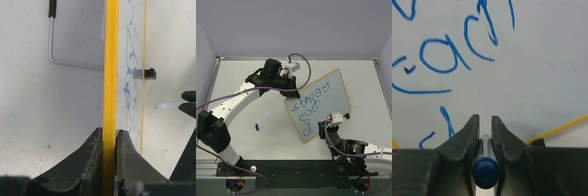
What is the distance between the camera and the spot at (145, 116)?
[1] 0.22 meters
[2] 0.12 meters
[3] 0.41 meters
3
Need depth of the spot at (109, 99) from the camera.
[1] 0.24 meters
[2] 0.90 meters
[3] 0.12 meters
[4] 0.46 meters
3
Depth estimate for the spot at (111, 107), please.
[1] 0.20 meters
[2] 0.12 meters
2
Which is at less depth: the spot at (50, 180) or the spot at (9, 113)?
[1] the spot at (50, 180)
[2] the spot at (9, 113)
1
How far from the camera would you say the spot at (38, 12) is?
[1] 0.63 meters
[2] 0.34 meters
2
